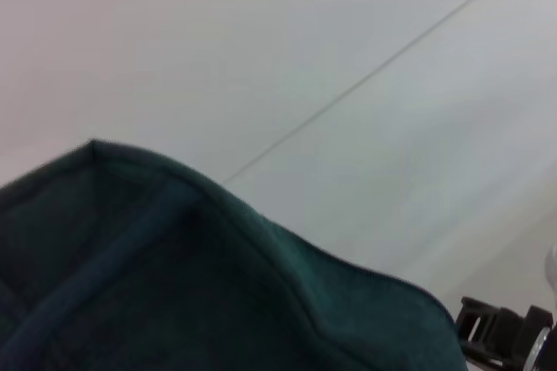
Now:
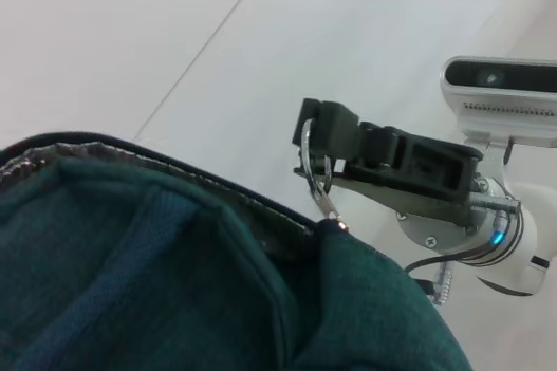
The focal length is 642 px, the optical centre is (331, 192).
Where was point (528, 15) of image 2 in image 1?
out of view
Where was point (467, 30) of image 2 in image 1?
[532, 168]
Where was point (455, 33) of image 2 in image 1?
[520, 169]
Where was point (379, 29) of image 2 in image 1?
[452, 149]
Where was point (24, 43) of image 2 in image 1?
[139, 91]
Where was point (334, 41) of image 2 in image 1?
[408, 151]
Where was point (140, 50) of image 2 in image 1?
[235, 119]
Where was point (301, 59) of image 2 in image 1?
[373, 160]
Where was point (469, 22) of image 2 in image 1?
[536, 162]
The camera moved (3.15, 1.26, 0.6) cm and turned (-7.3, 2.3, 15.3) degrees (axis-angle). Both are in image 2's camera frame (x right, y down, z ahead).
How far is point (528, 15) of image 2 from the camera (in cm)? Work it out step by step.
In image 1: out of view, so can't triangulate
Estimated depth ≈ 147.2 cm
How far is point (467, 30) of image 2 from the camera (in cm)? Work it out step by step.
In image 1: (532, 168)
Lens distortion: small
Corrected for the turn = (532, 168) rotated by (7.3, -2.3, -15.3) degrees = (483, 37)
Disparity in x = 483 - 467 = 16 px
Pixels from centre = 483 - 331 = 152 px
Depth = (focal length * move right - pixels from centre * move ahead) / disparity = (642 * 3.15 - 152 * 0.6) / 16 = (2022.3 - 91.2) / 16 = 1931.1 / 16 = 120.7 cm
